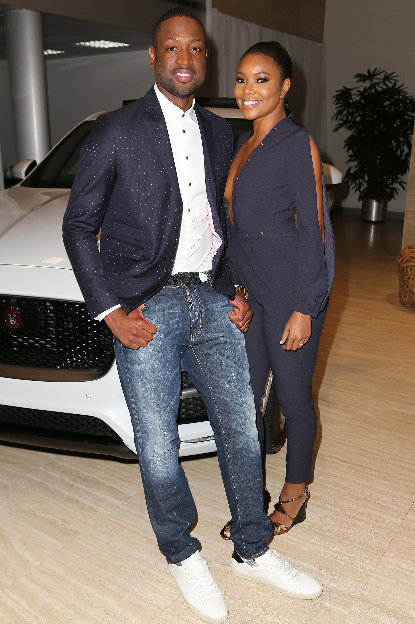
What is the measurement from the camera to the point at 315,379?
2976 millimetres

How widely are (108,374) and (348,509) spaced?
95cm

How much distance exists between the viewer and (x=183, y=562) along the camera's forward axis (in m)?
1.51

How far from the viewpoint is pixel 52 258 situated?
70.3 inches

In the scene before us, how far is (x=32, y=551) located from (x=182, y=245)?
3.46 ft

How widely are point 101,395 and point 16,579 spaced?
1.85ft

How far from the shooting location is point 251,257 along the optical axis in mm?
1562

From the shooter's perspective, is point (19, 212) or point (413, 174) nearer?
point (19, 212)

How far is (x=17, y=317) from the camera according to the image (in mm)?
1772

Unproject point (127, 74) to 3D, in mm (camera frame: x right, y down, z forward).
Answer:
(-1118, -3304, 7721)

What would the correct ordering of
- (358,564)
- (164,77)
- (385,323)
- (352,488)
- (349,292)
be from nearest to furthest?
(164,77), (358,564), (352,488), (385,323), (349,292)

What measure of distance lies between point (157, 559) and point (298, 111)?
345 inches

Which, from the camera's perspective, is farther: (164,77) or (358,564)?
(358,564)

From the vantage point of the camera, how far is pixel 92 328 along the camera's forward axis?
1.73 m

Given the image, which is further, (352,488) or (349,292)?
(349,292)

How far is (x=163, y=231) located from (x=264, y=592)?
104 cm

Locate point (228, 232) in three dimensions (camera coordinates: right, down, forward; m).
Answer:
(0.06, -0.23, 1.63)

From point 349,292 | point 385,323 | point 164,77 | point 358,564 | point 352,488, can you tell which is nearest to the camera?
point 164,77

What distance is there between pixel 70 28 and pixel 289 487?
6.00m

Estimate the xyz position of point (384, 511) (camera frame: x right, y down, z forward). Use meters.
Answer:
(0.61, 0.69, 1.91)

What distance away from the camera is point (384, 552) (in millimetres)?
1717

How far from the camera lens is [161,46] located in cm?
137

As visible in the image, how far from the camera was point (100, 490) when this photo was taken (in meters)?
2.01
